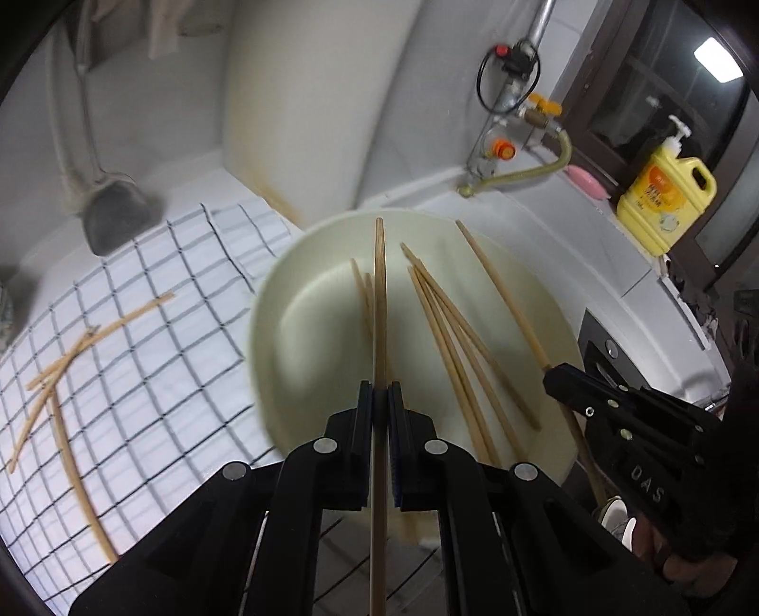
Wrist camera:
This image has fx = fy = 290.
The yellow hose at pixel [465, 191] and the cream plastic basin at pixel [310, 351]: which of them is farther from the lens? The yellow hose is the farther one.
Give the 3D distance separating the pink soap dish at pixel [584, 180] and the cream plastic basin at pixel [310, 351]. Straight line: 52.8 centimeters.
